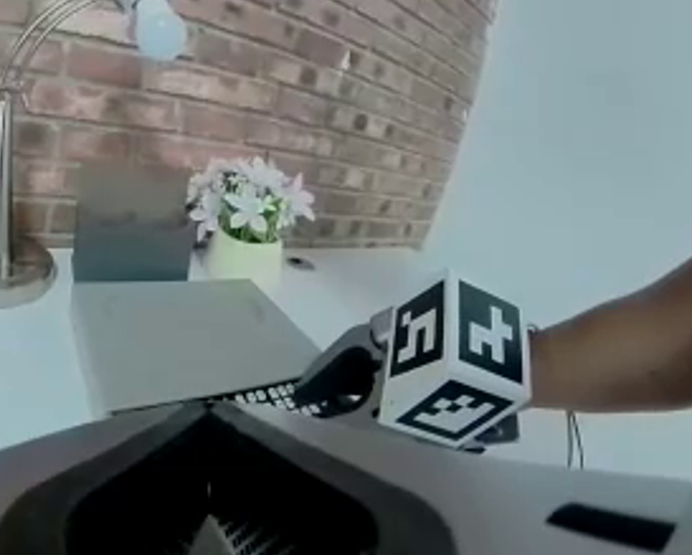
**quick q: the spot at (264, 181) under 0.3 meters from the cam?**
No.

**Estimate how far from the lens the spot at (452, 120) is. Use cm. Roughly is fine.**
105 centimeters.

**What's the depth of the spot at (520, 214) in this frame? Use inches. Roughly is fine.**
42 inches.

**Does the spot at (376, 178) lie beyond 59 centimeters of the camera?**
Yes.

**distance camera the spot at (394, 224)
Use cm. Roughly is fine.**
107 centimeters.

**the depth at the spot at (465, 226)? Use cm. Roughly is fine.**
116 centimeters.

